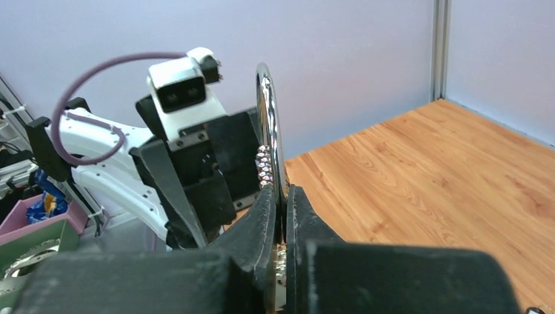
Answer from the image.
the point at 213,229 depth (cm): 30.6
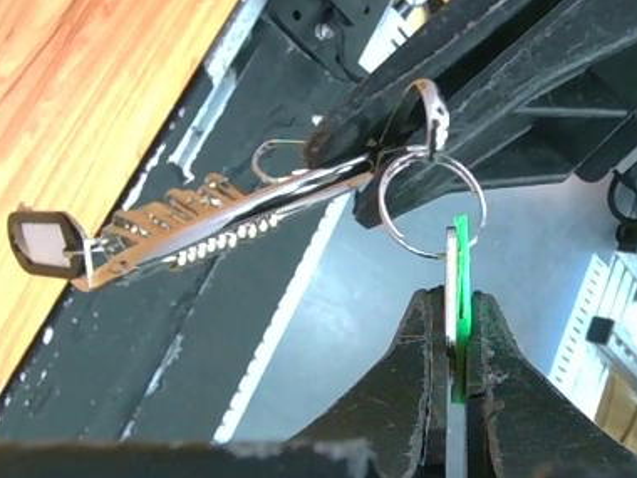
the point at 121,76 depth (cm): 38.3
